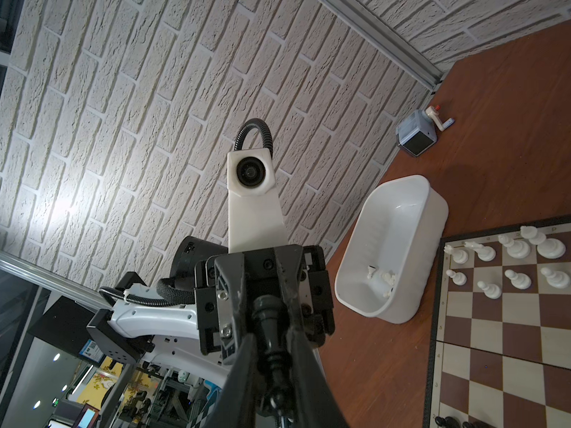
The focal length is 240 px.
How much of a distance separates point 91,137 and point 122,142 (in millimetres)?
77

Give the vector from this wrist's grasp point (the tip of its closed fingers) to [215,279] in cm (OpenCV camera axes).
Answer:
(-4.3, -0.6, 7.1)

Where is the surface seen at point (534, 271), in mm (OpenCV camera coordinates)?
(267, 57, 276)

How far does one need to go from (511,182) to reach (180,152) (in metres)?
0.686

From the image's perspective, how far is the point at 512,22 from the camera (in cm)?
44.8

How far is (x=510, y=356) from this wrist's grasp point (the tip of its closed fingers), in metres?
0.301

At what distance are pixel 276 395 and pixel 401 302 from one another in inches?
13.80

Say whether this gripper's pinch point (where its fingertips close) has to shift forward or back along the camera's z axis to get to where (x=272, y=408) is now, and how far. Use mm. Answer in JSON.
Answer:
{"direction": "back", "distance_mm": 20}

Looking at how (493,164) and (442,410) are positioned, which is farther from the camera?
(493,164)

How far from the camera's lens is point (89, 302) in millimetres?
717

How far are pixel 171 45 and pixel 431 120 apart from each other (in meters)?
0.637

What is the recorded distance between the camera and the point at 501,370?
0.263m

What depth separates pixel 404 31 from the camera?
1.988ft

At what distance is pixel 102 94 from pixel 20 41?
7.91 inches

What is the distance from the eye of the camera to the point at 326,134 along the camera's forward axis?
2.270 feet

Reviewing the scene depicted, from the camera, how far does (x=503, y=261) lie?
0.306 meters

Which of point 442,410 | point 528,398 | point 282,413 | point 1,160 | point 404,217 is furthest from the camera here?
point 1,160

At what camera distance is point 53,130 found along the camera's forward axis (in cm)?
59.0

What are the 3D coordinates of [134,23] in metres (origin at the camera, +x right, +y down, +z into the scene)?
(-0.366, -0.432, 0.551)

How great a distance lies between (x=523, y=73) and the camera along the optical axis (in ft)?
1.380

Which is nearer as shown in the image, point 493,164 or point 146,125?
point 493,164

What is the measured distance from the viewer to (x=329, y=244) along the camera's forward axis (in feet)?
2.591

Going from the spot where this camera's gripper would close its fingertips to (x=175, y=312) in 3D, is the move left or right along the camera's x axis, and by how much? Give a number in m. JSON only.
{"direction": "left", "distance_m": 0.144}

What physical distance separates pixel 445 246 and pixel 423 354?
15.0 centimetres

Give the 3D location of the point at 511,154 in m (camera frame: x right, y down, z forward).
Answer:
(0.335, -0.083, 0.376)

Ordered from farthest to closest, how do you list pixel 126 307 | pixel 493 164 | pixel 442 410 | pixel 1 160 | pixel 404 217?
pixel 1 160 → pixel 404 217 → pixel 493 164 → pixel 126 307 → pixel 442 410
